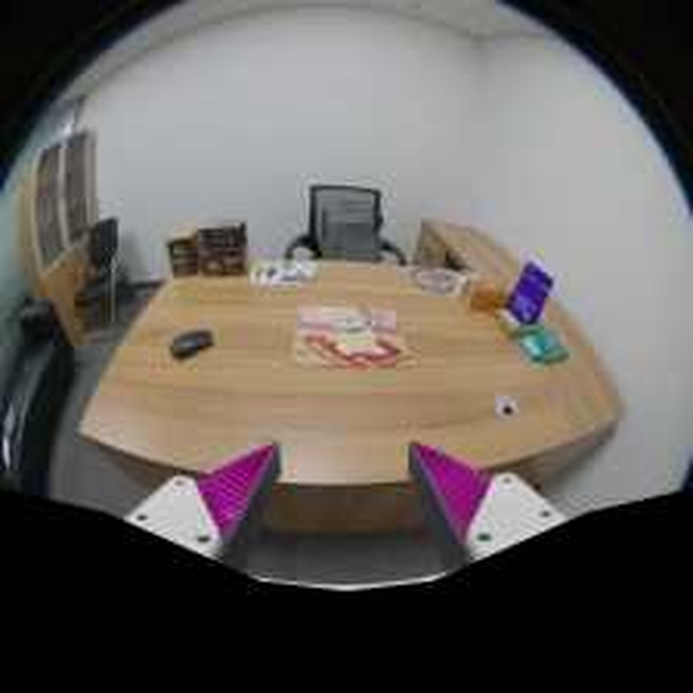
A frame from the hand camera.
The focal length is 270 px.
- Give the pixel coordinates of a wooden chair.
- not in frame
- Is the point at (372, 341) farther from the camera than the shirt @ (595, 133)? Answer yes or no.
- no shirt visible
- Relative to the camera, is the point at (369, 329) farther off than the black office chair @ (351, 224)? Answer yes or no.
- no
- what is distance between the point at (409, 521) and the point at (351, 242)
No need to be exact.
- ~1315 mm
